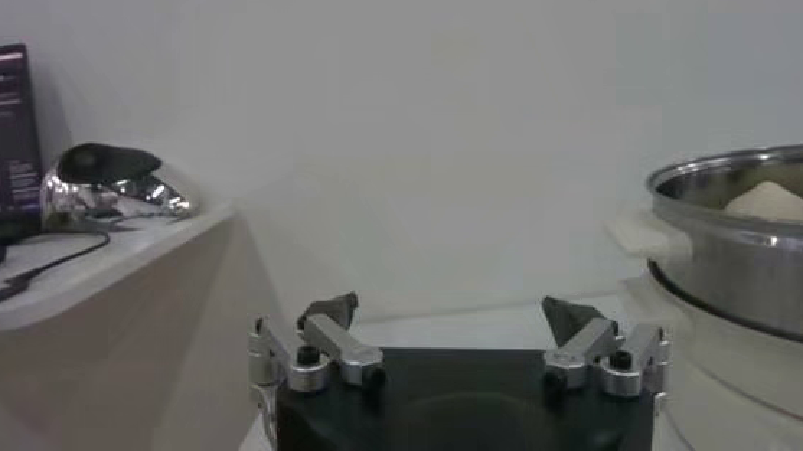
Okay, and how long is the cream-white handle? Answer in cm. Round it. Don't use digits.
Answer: seven centimetres
